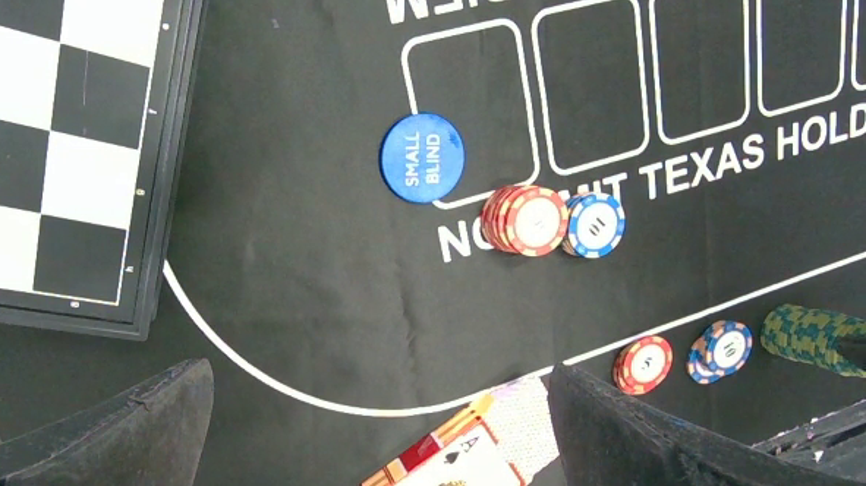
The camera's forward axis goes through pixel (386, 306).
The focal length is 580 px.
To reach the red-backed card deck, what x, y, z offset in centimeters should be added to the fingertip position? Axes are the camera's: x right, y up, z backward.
[6.6, -7.7, -21.7]

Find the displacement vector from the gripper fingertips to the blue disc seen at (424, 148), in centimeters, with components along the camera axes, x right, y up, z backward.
[2.3, 10.6, -17.0]

